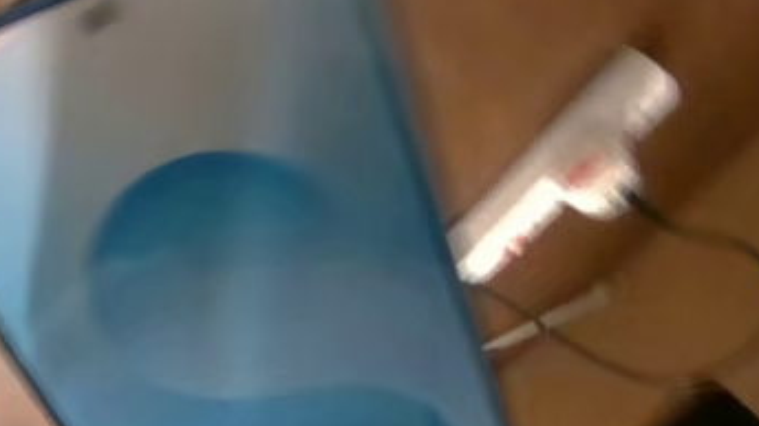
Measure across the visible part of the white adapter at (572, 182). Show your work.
True size ≈ 7.8 cm
Opposite edges: (534, 147), (610, 218)
Apparent size = sqrt((610 - 534)^2 + (218 - 147)^2) = 104 px
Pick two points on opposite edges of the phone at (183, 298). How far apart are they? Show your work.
True size ≈ 7.2 cm
Opposite edges: (7, 350), (439, 223)
Apparent size = sqrt((439 - 7)^2 + (350 - 223)^2) = 450 px
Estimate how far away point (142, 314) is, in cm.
11.5
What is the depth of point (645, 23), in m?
0.481
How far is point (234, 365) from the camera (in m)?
0.121
